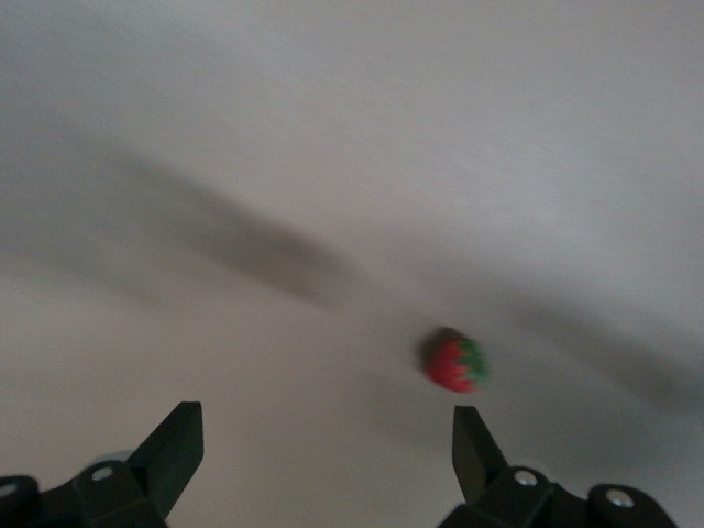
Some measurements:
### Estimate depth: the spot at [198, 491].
11.4 inches.

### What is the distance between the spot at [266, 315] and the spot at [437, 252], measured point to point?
4.2 inches.

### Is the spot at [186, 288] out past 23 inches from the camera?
No.

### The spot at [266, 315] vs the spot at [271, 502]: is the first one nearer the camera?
Yes.

